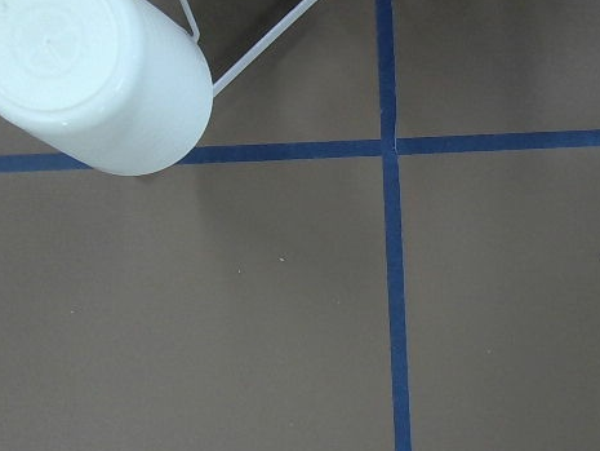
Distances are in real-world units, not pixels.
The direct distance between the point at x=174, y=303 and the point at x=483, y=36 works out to 24.0 cm.
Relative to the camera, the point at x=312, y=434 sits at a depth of 35.6 cm.
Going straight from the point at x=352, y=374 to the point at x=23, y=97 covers 23.5 cm.
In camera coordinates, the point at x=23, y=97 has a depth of 19.8 cm.
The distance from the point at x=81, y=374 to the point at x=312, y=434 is 14.1 cm.
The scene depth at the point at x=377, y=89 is 35.4 cm.
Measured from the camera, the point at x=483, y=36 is 35.1 cm away.
